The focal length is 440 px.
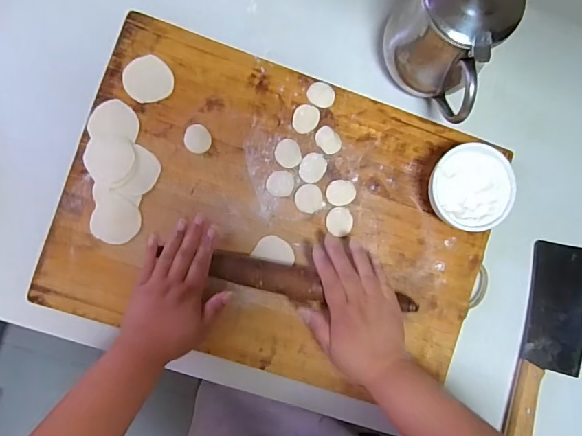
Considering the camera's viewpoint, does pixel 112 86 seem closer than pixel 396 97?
Yes

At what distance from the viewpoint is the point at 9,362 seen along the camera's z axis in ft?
3.95

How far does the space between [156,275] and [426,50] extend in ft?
1.27

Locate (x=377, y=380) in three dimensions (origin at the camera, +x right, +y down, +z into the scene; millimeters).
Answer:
(91, 169, 440)

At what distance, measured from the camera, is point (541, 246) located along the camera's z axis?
568mm

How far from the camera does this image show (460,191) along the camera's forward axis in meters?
0.51

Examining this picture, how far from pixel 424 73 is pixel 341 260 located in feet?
0.80

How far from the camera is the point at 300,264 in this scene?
0.52m

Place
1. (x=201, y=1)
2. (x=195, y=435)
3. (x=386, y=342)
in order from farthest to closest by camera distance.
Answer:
(x=195, y=435)
(x=201, y=1)
(x=386, y=342)

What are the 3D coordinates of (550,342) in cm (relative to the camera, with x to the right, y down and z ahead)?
(33.8, 16.2, 55.0)

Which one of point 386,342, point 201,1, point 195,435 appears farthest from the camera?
point 195,435

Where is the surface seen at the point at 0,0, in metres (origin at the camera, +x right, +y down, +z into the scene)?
(-0.345, -0.256, 0.552)

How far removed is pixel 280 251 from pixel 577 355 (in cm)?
41.2

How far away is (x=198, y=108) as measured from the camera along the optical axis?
0.53 m

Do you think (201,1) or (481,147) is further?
(201,1)

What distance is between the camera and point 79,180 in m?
0.51

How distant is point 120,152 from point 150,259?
133mm

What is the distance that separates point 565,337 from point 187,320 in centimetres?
48.1

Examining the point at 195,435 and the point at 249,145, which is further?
the point at 195,435

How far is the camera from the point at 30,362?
1.23m

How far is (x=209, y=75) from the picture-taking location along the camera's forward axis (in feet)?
1.76

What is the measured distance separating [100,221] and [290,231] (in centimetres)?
21.8

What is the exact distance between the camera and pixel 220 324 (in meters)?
0.51
